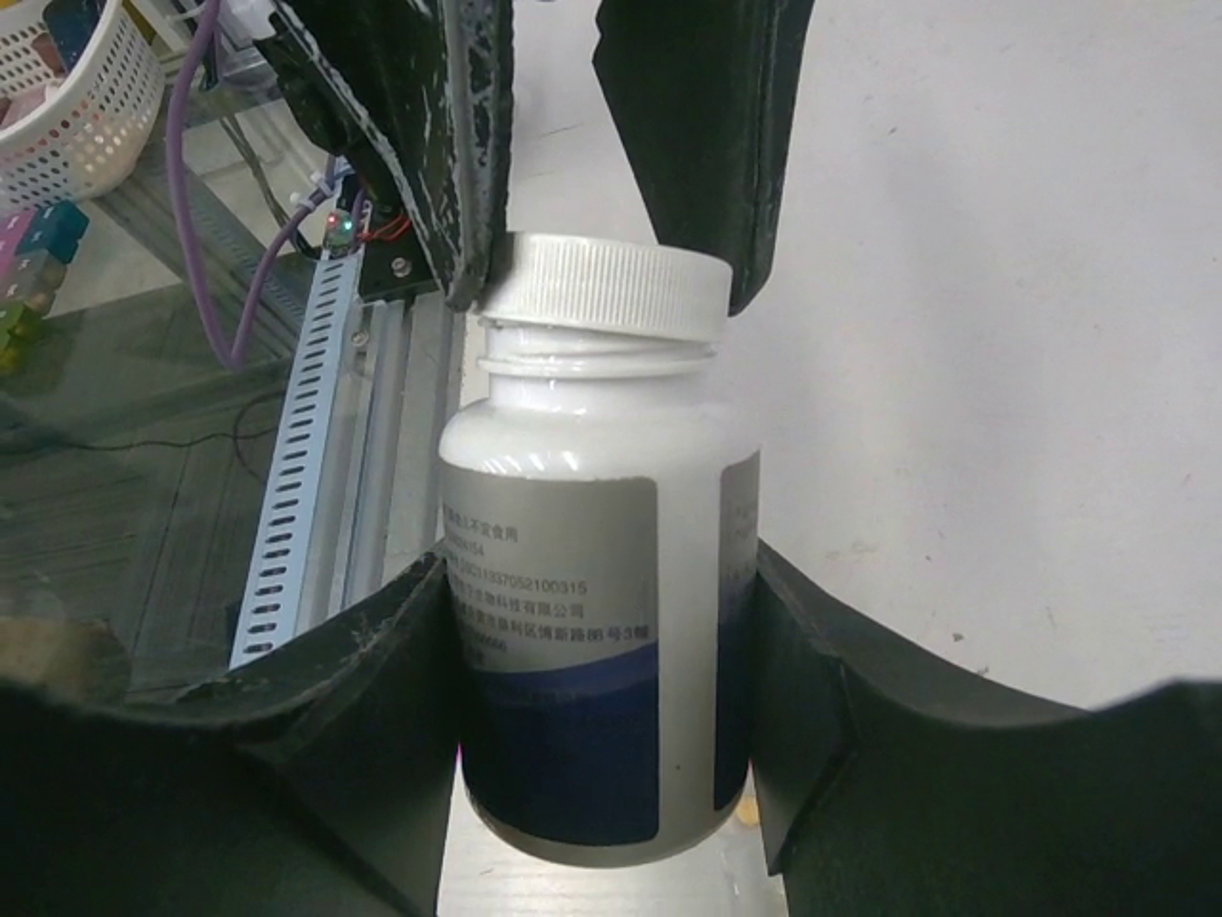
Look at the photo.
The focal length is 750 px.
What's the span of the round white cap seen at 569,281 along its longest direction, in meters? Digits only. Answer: 0.033
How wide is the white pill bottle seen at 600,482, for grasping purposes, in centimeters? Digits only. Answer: 4.6
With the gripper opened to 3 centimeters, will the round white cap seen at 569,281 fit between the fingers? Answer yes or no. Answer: yes
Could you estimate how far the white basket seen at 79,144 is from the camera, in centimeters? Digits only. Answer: 63.1
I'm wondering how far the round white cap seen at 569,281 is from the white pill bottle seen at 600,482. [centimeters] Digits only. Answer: 2.6
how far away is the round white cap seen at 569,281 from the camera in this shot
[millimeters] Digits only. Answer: 96
